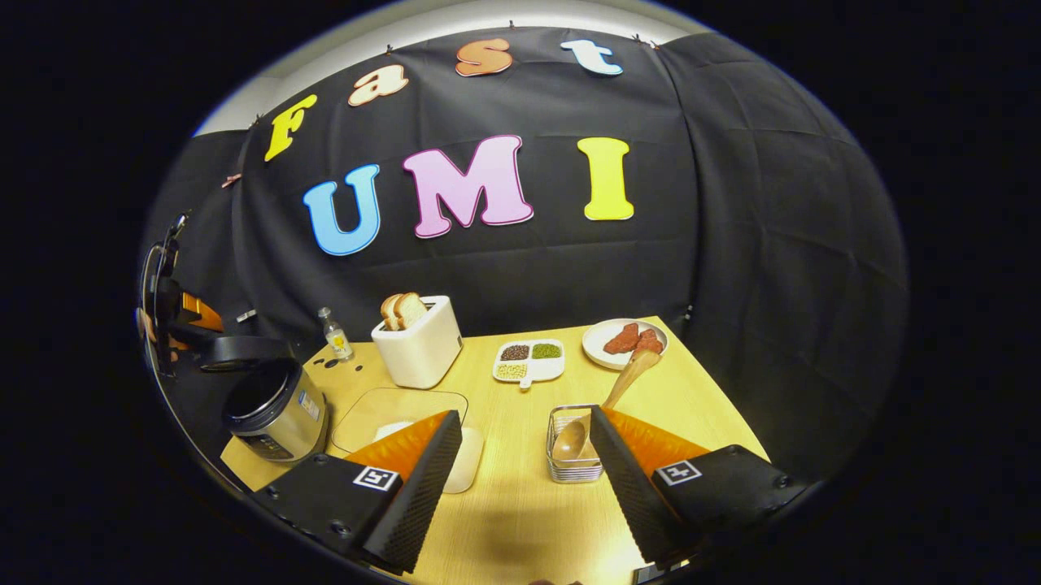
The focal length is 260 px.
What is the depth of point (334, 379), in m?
0.56
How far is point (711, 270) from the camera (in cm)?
73.3
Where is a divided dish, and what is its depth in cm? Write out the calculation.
Position in the image: (529, 361)
Edge pixels: (493, 367), (565, 361)
Apparent size = √((565 - 493)² + (367 - 361)²) = 72 px
Physical size ≈ 15.6 cm
Depth = focal length × physical size / apparent size = 260 × 15.6 / 72 = 56.3 cm
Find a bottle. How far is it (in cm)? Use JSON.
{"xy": [333, 333], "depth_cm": 60.1}
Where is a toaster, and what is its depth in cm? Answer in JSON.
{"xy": [418, 345], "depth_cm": 47.7}
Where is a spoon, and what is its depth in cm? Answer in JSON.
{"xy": [569, 440], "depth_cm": 28.4}
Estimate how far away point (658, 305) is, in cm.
85.3
